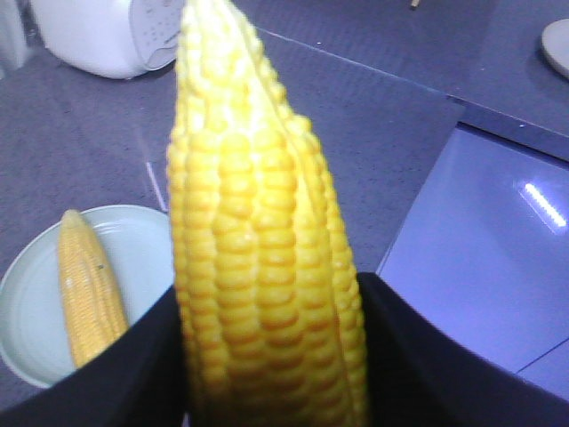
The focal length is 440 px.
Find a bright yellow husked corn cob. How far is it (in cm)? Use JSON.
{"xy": [268, 291], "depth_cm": 8.3}
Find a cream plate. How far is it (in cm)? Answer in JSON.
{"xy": [133, 233], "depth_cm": 48.8}
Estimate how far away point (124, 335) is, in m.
0.092
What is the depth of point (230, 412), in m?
0.060
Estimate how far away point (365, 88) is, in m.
0.711
